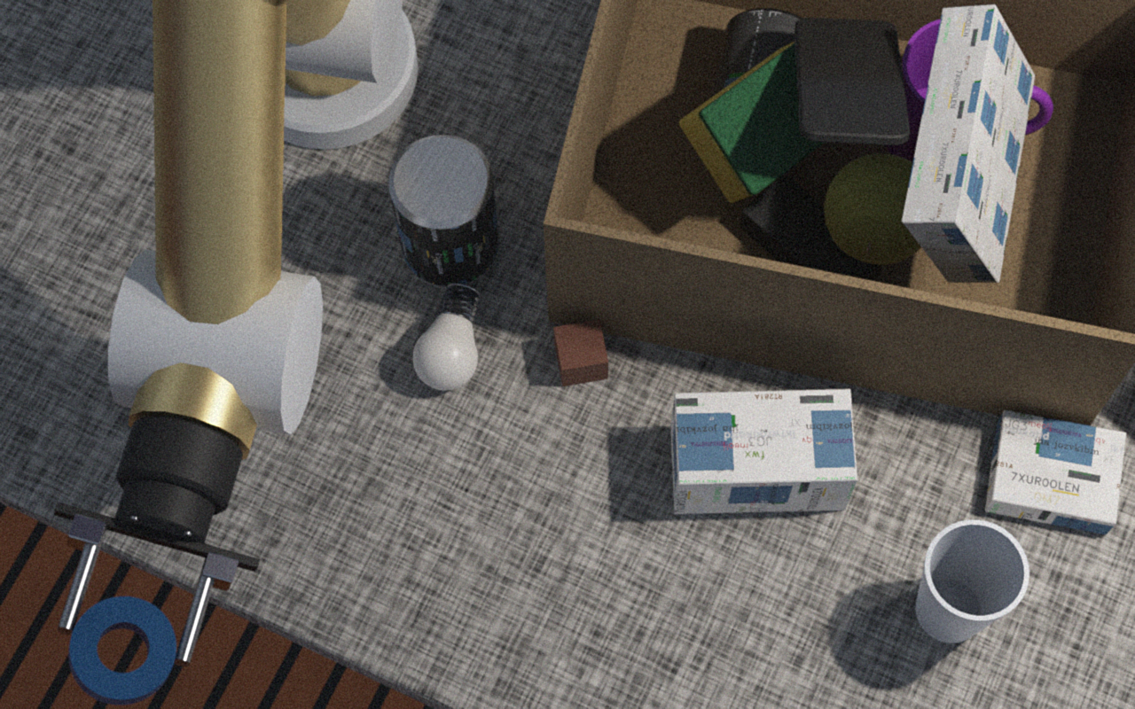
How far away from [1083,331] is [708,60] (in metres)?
0.41

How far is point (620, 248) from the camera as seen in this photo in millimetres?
1321

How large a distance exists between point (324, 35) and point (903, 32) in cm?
45.7

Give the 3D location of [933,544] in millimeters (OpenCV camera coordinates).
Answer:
(240, 125, 1295)

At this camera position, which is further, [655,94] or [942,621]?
[655,94]

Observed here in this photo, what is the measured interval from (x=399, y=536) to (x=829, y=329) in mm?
338

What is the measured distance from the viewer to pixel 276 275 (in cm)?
128.4

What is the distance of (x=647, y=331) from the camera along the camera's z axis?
144.3 centimetres

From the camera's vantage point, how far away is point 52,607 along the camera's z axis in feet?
7.65

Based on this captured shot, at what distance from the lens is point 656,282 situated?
135.9 cm

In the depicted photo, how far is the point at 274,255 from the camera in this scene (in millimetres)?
1274

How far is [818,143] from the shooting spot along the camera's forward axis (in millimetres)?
1414

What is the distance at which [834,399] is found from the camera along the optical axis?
4.496 ft

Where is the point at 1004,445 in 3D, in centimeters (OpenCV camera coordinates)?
(31.0, 6.4, 140.1)

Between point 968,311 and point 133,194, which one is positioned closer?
point 968,311

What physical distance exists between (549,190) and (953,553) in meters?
0.41

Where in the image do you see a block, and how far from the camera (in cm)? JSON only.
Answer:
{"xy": [581, 353], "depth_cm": 142.5}
